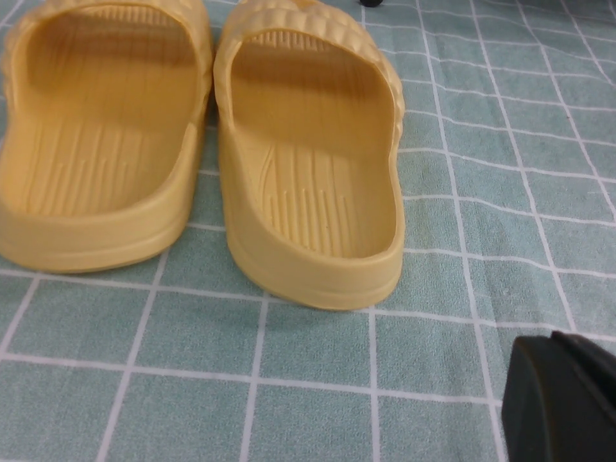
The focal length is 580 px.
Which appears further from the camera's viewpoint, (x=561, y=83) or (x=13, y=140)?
(x=561, y=83)

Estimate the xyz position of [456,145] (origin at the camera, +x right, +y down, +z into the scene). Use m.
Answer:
(0.090, -0.052, 0.350)

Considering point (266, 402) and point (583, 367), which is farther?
point (266, 402)

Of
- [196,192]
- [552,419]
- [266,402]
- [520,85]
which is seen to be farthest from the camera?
[520,85]

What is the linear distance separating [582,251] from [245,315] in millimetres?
179

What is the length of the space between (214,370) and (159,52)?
0.20 metres

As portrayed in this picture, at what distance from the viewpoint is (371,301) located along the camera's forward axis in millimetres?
242

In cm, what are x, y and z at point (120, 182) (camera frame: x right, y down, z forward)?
(-8.6, -2.2, 26.9)

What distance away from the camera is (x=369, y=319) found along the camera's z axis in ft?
0.82

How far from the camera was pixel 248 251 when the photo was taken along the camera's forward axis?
0.784 ft

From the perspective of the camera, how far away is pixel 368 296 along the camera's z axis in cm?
24.0

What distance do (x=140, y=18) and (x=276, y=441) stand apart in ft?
0.87

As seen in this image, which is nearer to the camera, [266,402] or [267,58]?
[266,402]

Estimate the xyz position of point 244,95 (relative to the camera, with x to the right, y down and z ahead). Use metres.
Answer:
(-0.036, -0.076, 0.327)

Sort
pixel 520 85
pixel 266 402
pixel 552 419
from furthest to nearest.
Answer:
1. pixel 520 85
2. pixel 266 402
3. pixel 552 419

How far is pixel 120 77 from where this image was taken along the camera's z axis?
0.32 metres

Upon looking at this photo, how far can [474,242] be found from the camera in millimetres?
291

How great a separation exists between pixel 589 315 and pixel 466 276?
0.193 ft

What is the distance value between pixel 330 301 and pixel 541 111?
0.24 meters

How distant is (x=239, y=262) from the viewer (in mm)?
243

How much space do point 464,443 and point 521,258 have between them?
0.11 m

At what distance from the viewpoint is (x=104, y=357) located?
223 millimetres

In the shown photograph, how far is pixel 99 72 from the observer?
324 mm
